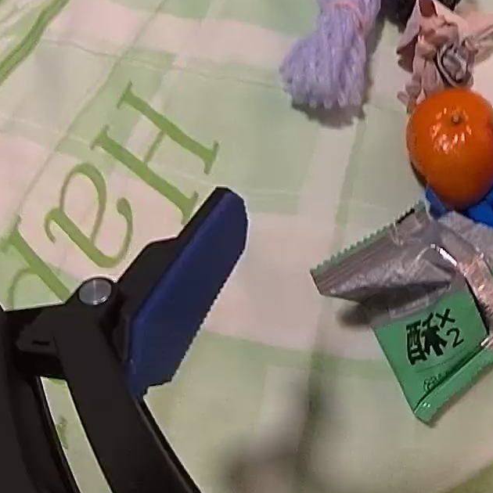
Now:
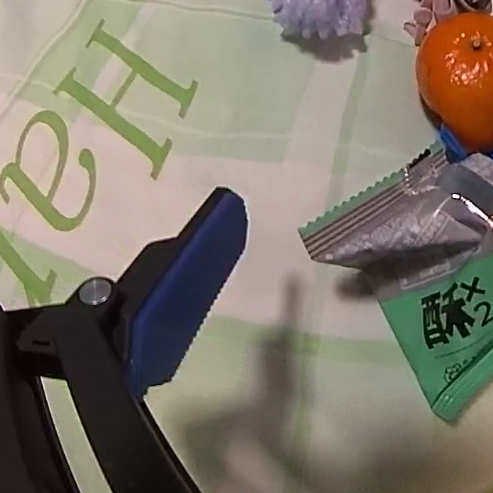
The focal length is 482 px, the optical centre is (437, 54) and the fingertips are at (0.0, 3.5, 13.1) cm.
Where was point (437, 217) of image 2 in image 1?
[418, 262]
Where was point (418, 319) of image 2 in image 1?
[403, 342]
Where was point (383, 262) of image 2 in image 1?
[376, 297]
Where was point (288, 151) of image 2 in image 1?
[299, 205]
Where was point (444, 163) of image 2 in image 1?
[426, 218]
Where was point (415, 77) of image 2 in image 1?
[406, 143]
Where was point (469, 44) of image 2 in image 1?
[450, 118]
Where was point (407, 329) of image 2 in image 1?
[395, 350]
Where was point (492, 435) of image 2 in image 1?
[465, 436]
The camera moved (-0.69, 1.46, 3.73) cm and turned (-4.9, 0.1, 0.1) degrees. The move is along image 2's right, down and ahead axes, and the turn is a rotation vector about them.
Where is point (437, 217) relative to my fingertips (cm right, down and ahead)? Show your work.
In image 1: (418, 262)
Lens distortion: too large to triangulate
Depth by eye ≈ 12.6 cm
Right of the camera = (x − centre x) × depth ÷ focal length = (437 − 437) × 12.6 ÷ 482 = 0.0 cm
Down from the camera = (y − centre y) × depth ÷ focal length = (217 − 54) × 12.6 ÷ 482 = 4.3 cm
Offset = (right, down, depth) − fingertips = (0.0, 4.3, 12.6) − (0.0, 3.5, 13.1) = (0.0, 0.8, -0.5) cm
Between the fingers? yes
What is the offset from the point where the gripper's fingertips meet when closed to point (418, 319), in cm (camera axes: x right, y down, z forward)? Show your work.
In image 1: (403, 342)
Lens distortion: too large to triangulate
Depth by eye ≈ 12.5 cm
Right of the camera ≈ -0.6 cm
Down from the camera ≈ 7.7 cm
Offset = (right, down, depth) − fingertips = (-0.6, 7.7, 12.5) − (0.0, 3.5, 13.1) = (-0.6, 4.2, -0.6) cm
Between the fingers? no
